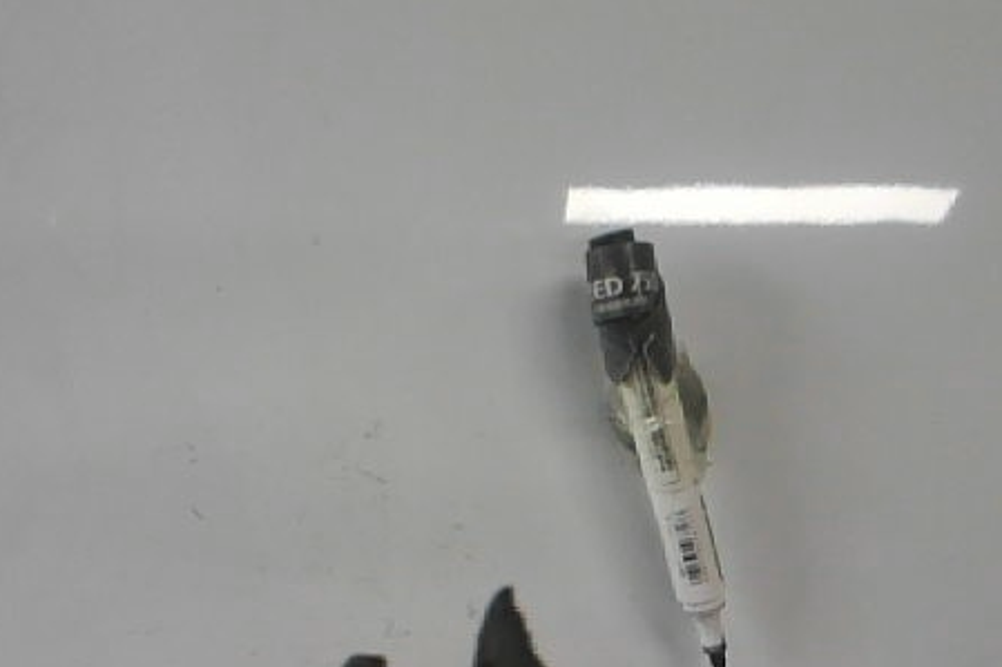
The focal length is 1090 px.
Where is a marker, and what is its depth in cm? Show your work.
Location: (659, 398)
Opposite edges: (603, 235), (724, 594)
Span in pixels = √((724 − 603)² + (594 − 235)²) = 379 px
Physical span ≈ 11.1 cm
Distance from the camera = focal length × physical span / span in pixels = 1090 × 11.1 / 379 = 31.9 cm
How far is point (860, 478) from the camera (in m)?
0.337
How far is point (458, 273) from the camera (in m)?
0.328
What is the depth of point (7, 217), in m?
0.330
